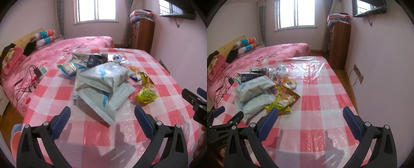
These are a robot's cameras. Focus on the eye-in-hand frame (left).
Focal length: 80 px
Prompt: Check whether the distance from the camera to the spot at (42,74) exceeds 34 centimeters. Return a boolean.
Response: true

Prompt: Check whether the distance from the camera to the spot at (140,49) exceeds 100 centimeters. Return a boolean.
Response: true

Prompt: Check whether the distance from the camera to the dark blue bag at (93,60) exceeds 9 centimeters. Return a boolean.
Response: true

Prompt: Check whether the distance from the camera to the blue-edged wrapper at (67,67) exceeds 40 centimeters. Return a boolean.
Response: false

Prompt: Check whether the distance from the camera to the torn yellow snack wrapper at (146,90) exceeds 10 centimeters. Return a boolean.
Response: true

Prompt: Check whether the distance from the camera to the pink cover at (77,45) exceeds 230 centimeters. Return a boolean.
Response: false

